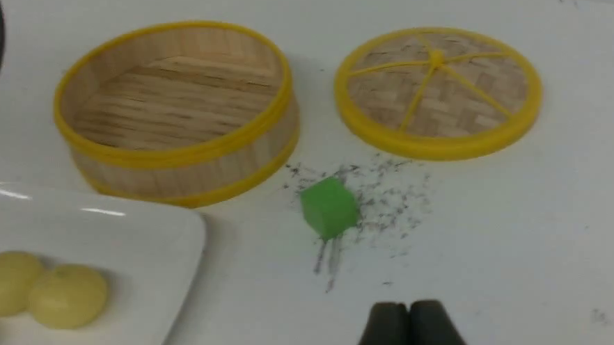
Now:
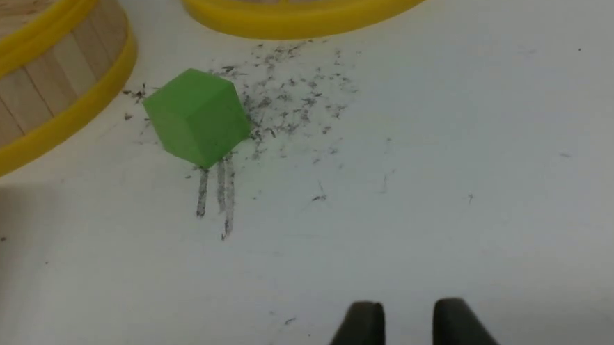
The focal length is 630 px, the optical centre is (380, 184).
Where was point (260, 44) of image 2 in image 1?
[378, 153]
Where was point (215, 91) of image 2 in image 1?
[342, 200]
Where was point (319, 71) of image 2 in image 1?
[411, 188]
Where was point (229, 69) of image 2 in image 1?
[354, 168]
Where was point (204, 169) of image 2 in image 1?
[324, 240]
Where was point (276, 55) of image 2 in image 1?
[386, 166]
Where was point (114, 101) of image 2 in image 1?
[279, 171]
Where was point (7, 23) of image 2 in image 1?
[222, 94]
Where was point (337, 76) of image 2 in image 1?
[422, 196]
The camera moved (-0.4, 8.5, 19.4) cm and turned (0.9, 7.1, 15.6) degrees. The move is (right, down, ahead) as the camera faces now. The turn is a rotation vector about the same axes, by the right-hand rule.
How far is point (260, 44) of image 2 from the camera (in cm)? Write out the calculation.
Match in image 1: (378, 153)
Lens distortion: small
With the camera's turn undone = (378, 153) rotated by (-0.9, -7.1, -15.6) degrees = (293, 175)
Parallax in y = 175 - 44 = 131 px
Pixels from centre = 175 - 184 = -9 px
Depth = (focal length * move down - pixels from centre * move ahead) / parallax = (630 * 8.5 - (-9) * 19.4) / 131 = (5355 - (-174.6)) / 131 = 5529.6 / 131 = 42.2 cm
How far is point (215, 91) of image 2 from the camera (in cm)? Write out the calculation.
Match in image 1: (342, 200)
Lens distortion: small
With the camera's turn undone = (342, 200) rotated by (-0.9, -7.1, -15.6) degrees = (271, 231)
Parallax in y = 231 - 91 = 140 px
Pixels from centre = 231 - 184 = 47 px
Depth = (focal length * move down - pixels from centre * move ahead) / parallax = (630 * 8.5 - 47 * 19.4) / 140 = (5355 - 911.8) / 140 = 4443.2 / 140 = 31.7 cm
